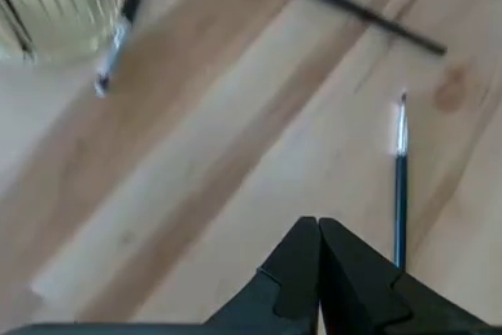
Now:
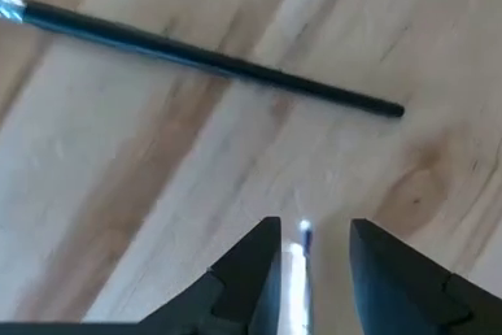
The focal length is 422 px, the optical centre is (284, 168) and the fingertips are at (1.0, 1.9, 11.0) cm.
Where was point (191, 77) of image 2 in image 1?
[352, 20]
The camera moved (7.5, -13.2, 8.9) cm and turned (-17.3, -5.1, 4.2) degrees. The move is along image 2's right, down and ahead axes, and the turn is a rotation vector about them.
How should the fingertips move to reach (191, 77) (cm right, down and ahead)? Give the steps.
Match in image 1: (352, 20)
Lens distortion: small
With the camera's turn undone = (352, 20) rotated by (17.3, 5.1, -4.2) degrees = (389, -158)
Disparity in y = -158 - 77 = -235 px
Pixels from centre = -158 - 168 = -326 px
Depth = (focal length * move down - pixels from centre * move ahead) / disparity = (422 * (-13.2) - (-326) * 8.9) / (-235) = (-5570.4 - (-2901.4)) / (-235) = -2669 / (-235) = 11.4 cm
Right of the camera = (x - centre x) * depth / focal length = (191 - 284) * 11.4 / 422 = -2.5 cm
Down from the camera = (y - centre y) * depth / focal length = (77 - 168) * 11.4 / 422 = -2.5 cm
Offset = (right, down, depth) - fingertips = (-2.5, -2.5, 11.4) - (1.0, 1.9, 11.0) = (-3.5, -4.4, 0.4) cm
Between the fingers? no
